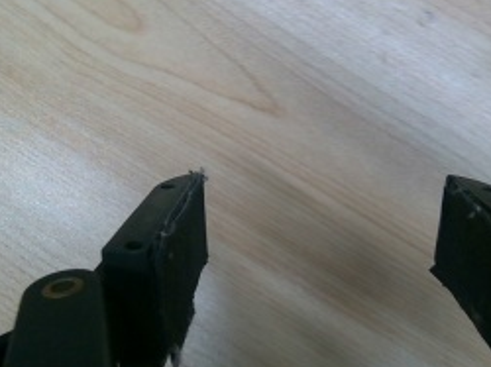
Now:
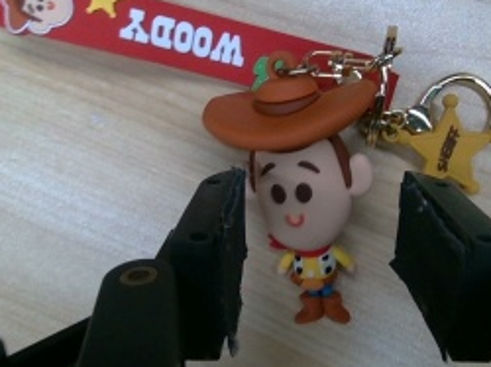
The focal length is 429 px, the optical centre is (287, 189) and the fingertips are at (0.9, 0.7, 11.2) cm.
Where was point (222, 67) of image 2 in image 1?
out of view
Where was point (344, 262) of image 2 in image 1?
out of view
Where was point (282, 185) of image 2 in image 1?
out of view
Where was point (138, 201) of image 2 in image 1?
[456, 101]
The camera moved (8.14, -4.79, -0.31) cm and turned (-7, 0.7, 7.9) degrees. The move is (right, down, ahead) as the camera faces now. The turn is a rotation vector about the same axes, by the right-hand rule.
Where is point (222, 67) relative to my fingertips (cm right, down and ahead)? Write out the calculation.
Match in image 1: out of view, so can't triangulate
Depth by eye ≈ 11.9 cm
Right of the camera = (x - centre x) · depth / focal length = (222 - 287) · 11.9 / 429 = -1.8 cm
Down from the camera = (y - centre y) · depth / focal length = (67 - 189) · 11.9 / 429 = -3.4 cm
Offset = (right, down, depth) - fingertips = (-1.8, -3.4, 11.9) - (0.9, 0.7, 11.2) = (-2.7, -4.1, 0.7) cm
Would the fingertips close on that exact spot? no
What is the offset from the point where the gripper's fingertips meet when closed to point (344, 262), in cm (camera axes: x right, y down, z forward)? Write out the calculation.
Match in image 1: out of view, so can't triangulate
Depth by eye ≈ 10.0 cm
Right of the camera = (x - centre x) · depth / focal length = (344 - 287) · 10.0 / 429 = 1.3 cm
Down from the camera = (y - centre y) · depth / focal length = (262 - 189) · 10.0 / 429 = 1.7 cm
Offset = (right, down, depth) - fingertips = (1.3, 1.7, 10.0) - (0.9, 0.7, 11.2) = (0.4, 1.0, -1.2) cm
Would the fingertips close on that exact spot? yes
